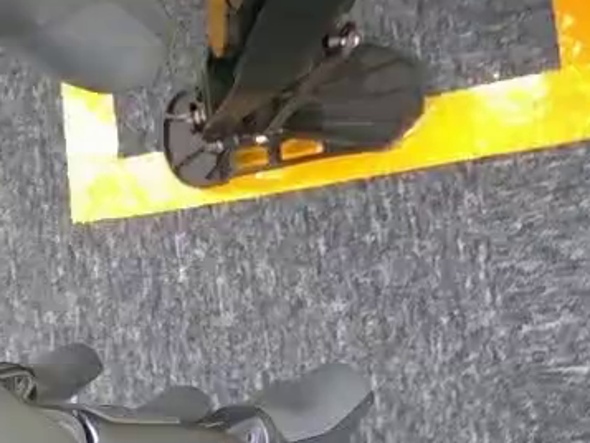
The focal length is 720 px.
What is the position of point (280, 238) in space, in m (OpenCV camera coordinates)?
(-0.017, 0.016, 0.685)

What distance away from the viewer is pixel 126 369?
716 millimetres

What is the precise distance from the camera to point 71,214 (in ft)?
2.446

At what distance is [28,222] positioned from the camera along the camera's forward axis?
75.9cm

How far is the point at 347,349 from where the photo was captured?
0.663m

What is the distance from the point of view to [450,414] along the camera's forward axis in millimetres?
638

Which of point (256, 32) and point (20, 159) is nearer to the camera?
point (256, 32)

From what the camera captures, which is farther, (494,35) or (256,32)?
(494,35)

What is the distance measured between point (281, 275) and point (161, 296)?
0.127 metres

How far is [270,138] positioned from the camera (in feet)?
2.115

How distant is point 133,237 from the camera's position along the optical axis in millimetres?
725

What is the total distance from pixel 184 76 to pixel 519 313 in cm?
38.5

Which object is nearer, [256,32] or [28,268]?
[256,32]

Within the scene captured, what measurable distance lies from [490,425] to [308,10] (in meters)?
0.404

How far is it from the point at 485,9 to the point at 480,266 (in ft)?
0.738

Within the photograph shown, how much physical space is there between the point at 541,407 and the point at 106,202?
1.464 feet

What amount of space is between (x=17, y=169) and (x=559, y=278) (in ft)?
1.817

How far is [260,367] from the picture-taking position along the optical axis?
2.238ft

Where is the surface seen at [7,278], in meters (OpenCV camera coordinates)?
(-0.321, 0.064, 0.761)

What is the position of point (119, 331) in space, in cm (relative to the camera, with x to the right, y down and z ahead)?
(-18.1, 11.3, 72.1)

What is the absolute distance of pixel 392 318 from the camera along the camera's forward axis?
2.149ft
